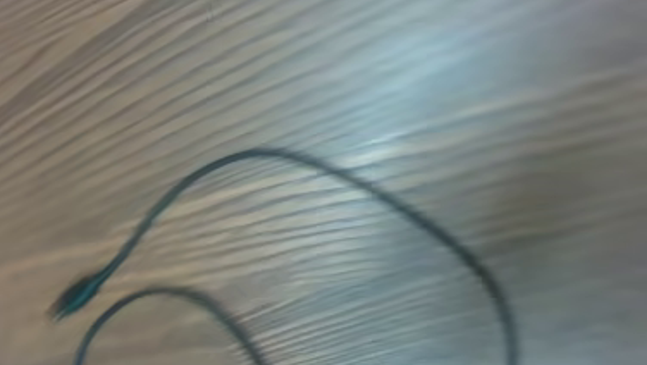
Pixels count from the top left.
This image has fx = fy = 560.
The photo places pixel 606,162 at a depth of 27.9 cm.
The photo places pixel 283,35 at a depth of 30.9 cm.
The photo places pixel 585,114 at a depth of 27.9 cm.
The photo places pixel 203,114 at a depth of 32.5 cm.
